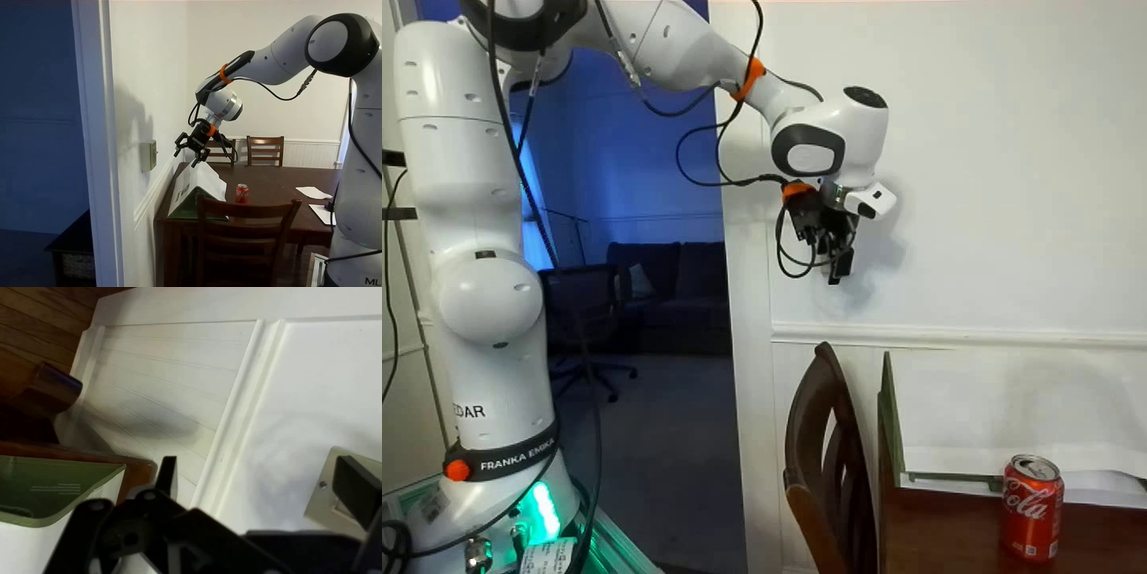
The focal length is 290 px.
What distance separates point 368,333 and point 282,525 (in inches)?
8.68

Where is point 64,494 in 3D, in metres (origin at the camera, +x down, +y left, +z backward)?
(0.091, 0.178, -0.421)

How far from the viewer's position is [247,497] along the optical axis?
369mm

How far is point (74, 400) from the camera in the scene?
0.234 m

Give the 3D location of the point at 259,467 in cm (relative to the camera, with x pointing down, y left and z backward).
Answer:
(4.7, -8.6, -36.5)

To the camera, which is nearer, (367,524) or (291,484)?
(367,524)

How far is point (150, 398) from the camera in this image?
0.617 metres

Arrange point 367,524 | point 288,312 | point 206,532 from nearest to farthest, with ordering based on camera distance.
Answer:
point 206,532 → point 367,524 → point 288,312

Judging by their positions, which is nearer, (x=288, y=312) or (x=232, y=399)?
(x=288, y=312)

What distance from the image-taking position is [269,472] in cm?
35.0

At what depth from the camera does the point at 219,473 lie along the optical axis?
402mm

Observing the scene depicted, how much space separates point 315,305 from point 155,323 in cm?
40.8

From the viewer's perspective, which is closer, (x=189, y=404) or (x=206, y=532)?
(x=206, y=532)

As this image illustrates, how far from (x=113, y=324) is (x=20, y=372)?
0.751m

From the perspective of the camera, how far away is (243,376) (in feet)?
1.323

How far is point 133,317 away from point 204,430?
0.477m

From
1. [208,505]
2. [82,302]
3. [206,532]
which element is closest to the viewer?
[206,532]

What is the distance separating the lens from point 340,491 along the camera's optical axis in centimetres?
15.1

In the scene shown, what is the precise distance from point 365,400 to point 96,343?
896 mm

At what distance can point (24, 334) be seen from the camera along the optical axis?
1.026 meters

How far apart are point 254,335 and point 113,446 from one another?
0.449m

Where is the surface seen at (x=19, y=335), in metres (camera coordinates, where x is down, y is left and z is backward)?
(-0.322, 0.584, -1.021)

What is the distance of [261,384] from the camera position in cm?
38.4
